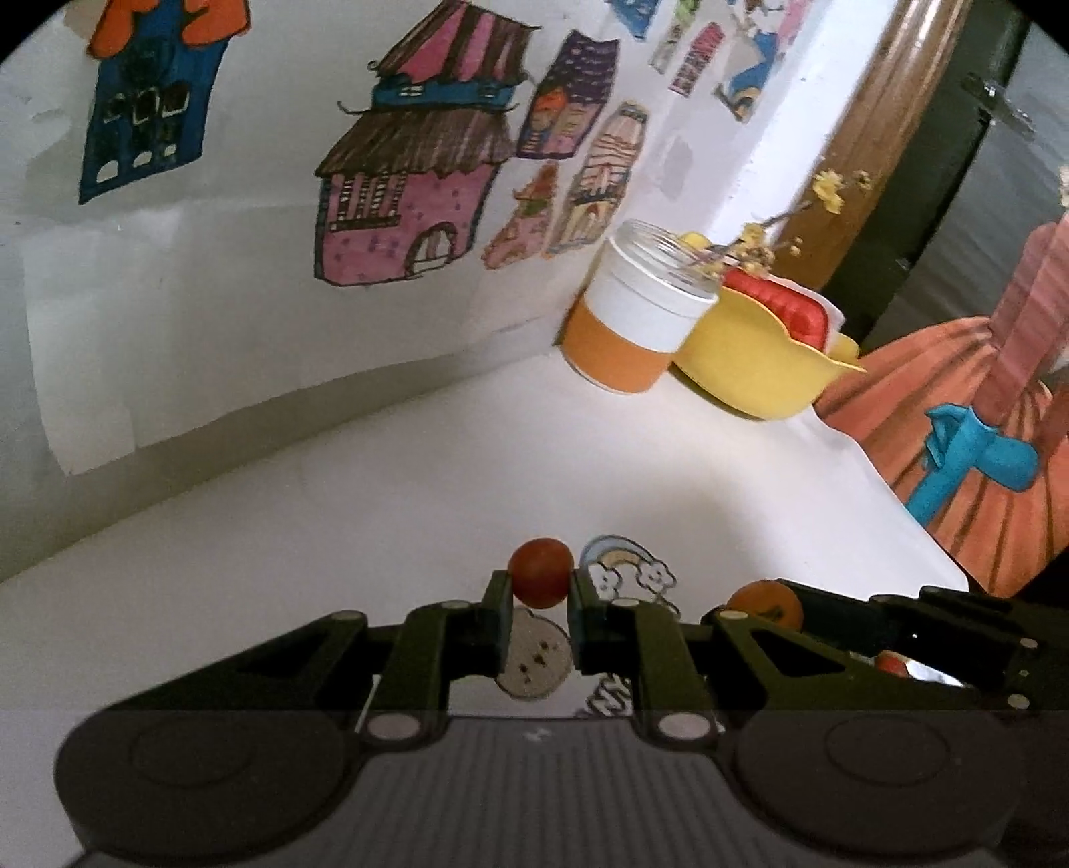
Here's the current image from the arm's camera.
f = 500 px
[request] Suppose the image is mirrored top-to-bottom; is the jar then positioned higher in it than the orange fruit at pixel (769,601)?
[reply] No
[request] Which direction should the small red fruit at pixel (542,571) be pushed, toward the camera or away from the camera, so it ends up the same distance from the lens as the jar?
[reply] Away from the camera
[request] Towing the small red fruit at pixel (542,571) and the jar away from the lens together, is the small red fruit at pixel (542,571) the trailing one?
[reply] Yes
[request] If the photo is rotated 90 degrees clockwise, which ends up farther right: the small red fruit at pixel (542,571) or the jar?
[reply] The jar
